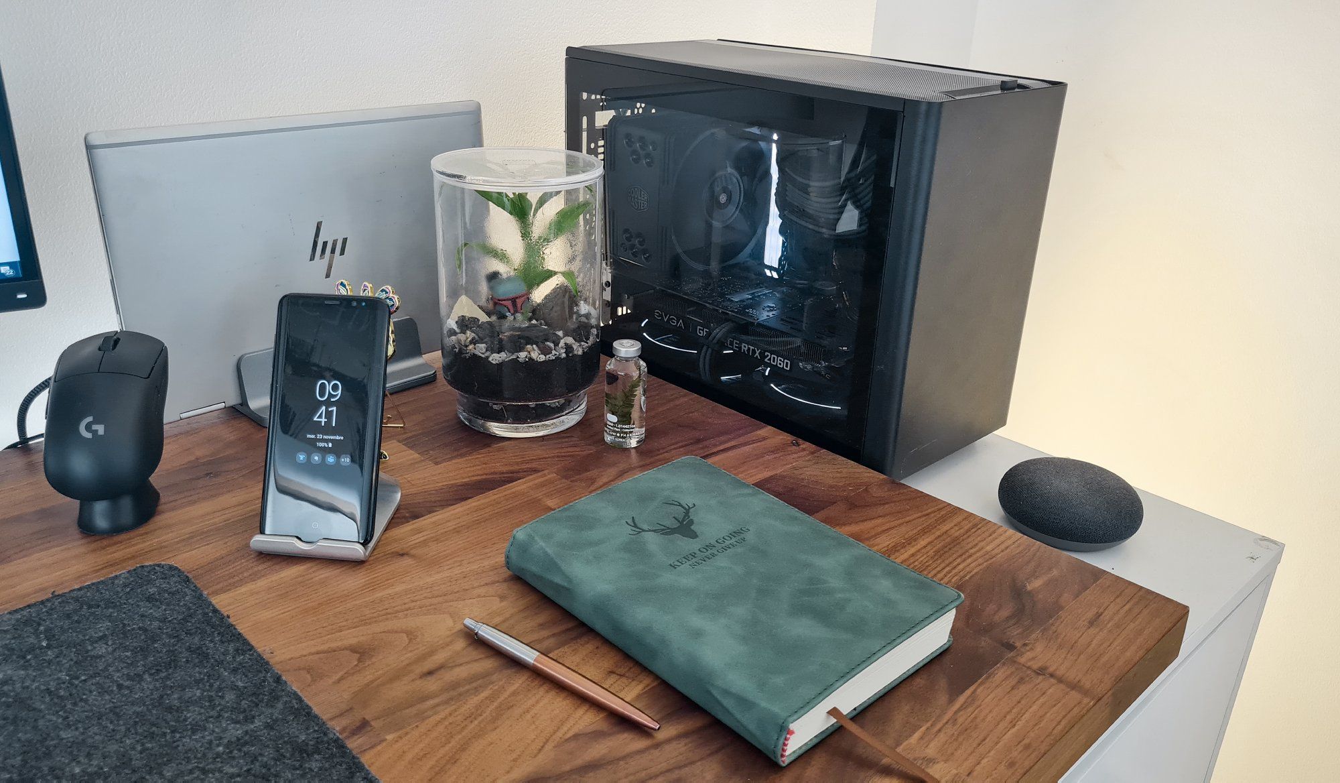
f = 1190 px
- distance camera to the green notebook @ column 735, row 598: 0.642 metres
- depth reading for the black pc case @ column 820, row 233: 0.850 metres
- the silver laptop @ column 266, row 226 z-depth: 0.839 metres
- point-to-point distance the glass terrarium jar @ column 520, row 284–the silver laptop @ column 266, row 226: 0.183 metres
